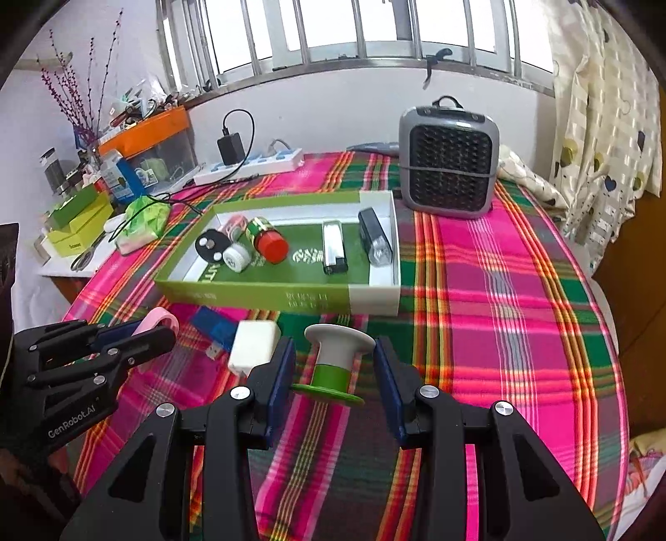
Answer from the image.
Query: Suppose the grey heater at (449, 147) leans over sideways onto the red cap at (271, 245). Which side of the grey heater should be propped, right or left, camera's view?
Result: Left.
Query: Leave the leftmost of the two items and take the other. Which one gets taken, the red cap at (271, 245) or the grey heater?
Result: The grey heater.
